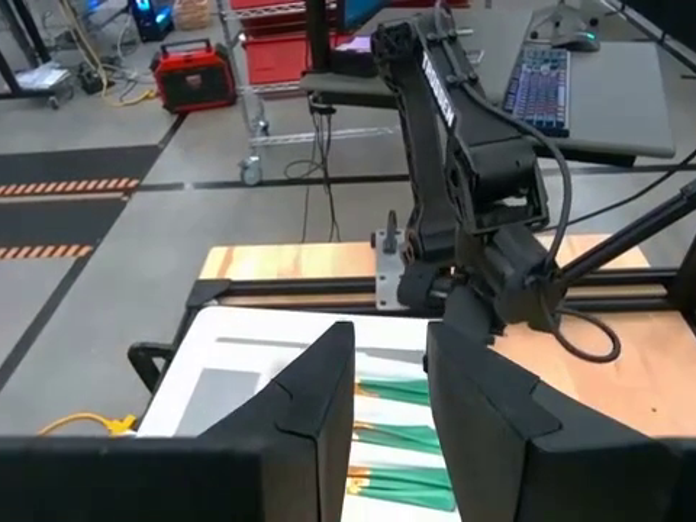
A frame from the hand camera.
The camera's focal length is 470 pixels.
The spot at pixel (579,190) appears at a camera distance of 2.2 m.
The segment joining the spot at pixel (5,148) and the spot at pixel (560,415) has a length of 4.0 m.
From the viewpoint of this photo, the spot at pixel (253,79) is 2.4 m away.
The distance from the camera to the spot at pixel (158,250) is 2.2 m.
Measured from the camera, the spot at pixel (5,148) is 3.2 m away.
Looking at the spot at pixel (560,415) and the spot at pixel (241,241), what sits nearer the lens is the spot at pixel (560,415).
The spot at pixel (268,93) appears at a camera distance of 2.4 m.
